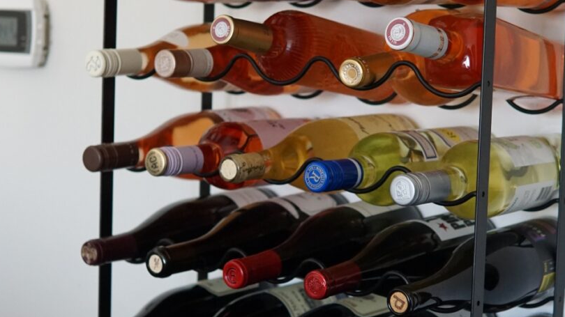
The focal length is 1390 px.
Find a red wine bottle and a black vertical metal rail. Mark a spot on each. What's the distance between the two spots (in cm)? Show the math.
Red wine bottle: pixel (239, 233), depth ≈ 171.7 cm
Black vertical metal rail: pixel (110, 43), depth ≈ 179.7 cm
Difference across the image ≈ 29.0 cm
Depth difference = 179.7 - 171.7 = 8.0 cm
Distance = √(difference across the image² + depth difference²) = √(29.0² + 8.0²) = 30.1 cm
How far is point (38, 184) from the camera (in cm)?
228.7
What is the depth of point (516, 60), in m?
1.597
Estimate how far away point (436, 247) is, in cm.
162.8
